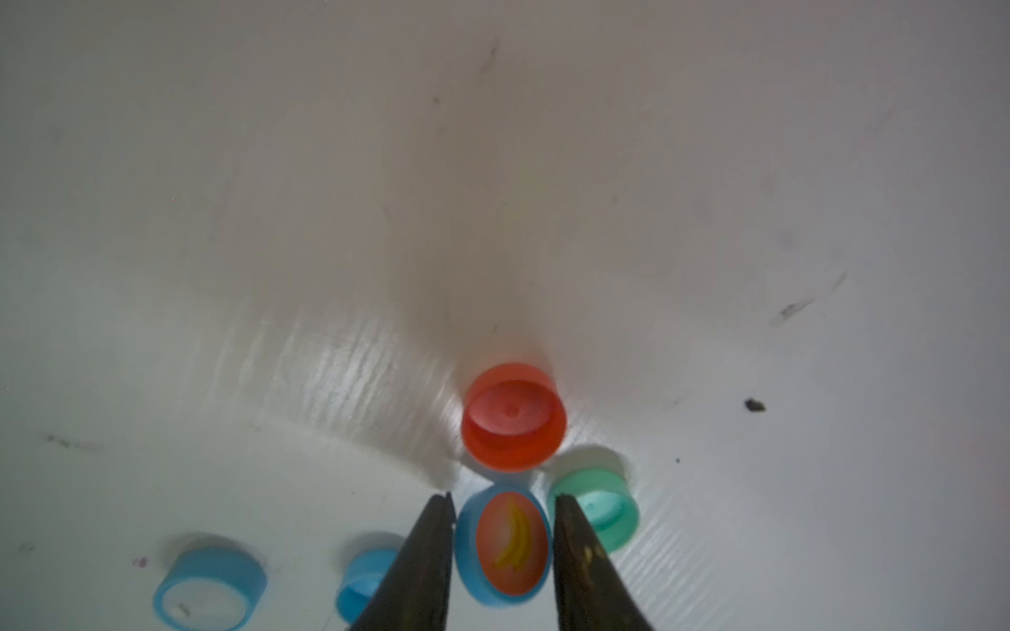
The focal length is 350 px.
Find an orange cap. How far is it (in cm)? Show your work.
Position in the image: (513, 410)
Opposite edges: (490, 368), (531, 468)
Size in the image = √((531 − 490)² + (468 − 368)²) = 108 px
Physical size ≈ 2.9 cm
Distance = focal length × physical size / size in the image = 350 × 2.9 / 108 = 9.4 cm
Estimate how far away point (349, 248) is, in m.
0.076
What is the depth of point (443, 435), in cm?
9.5
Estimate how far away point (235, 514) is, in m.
0.099
